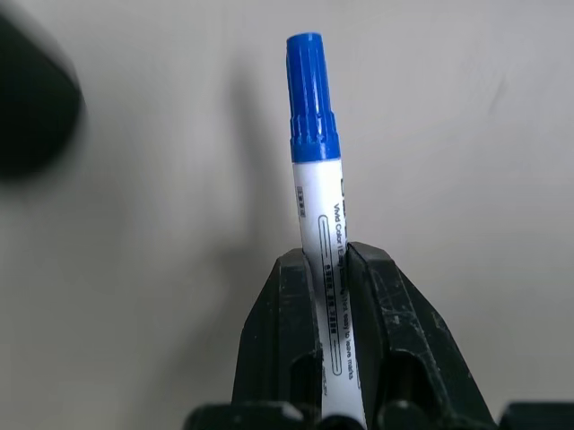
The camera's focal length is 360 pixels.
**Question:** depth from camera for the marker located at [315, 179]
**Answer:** 9.1 cm

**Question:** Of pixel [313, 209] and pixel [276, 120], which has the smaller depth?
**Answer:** Pixel [313, 209]

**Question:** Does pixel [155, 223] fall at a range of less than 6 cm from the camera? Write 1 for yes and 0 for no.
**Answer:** 0

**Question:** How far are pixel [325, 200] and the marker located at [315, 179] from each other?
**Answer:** 0.6 cm

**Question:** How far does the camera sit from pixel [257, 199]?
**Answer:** 13.2 cm

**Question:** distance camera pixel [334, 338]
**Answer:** 9.7 cm

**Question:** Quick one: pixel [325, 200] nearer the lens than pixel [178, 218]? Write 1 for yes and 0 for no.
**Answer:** 1

